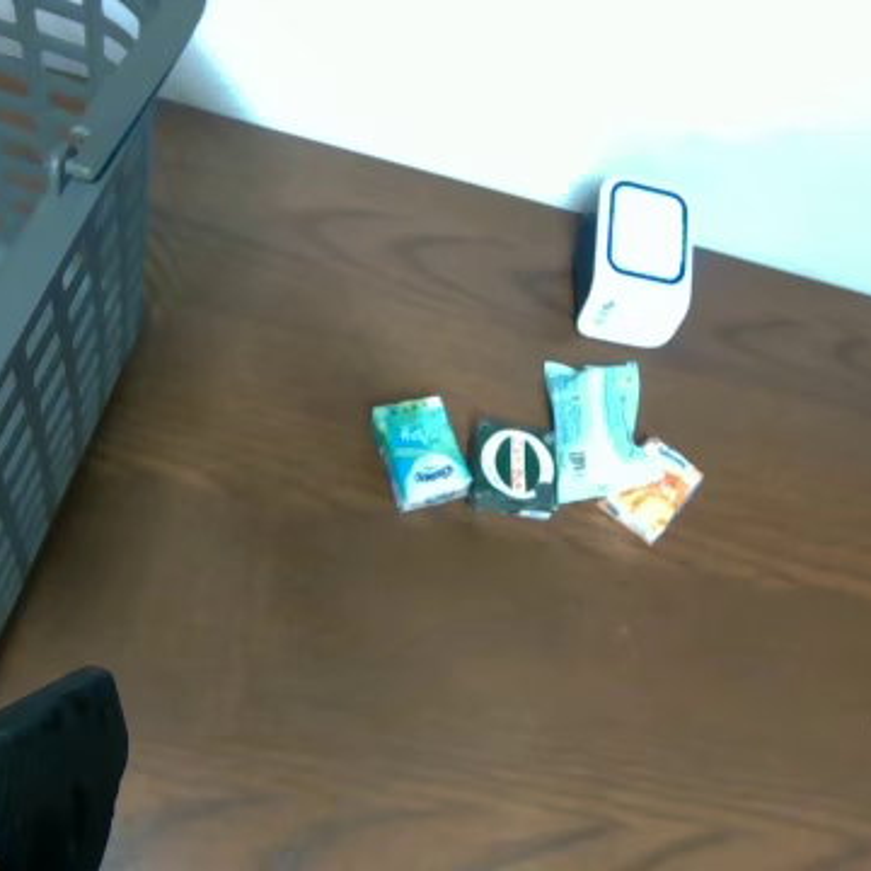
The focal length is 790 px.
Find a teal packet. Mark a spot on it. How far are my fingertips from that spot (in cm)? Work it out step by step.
Where the fingertips would meet: pixel (487, 715), depth ≈ 9.5 cm
Teal packet: pixel (412, 431), depth ≈ 55.7 cm
Ahead = object depth − fingertip depth = 55.7 − 9.5 = 46.2 cm
Right of the fingertips ≈ -5.8 cm
Down from the fingertips ≈ -3.8 cm
Total distance = √(ahead² + right² + down²) = √(46.2² + (-5.8)² + (-3.8)²) = 46.7 cm
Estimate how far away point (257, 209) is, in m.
0.645
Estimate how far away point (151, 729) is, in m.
0.449
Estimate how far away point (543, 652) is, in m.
0.540
